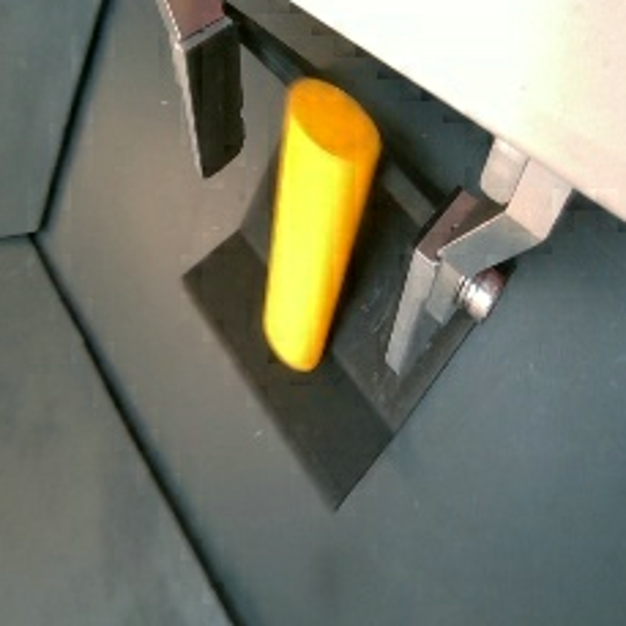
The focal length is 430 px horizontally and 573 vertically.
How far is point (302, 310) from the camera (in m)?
0.18
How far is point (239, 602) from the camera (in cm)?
27.7
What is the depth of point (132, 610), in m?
0.27
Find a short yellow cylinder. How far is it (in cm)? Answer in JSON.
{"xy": [329, 151], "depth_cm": 12.9}
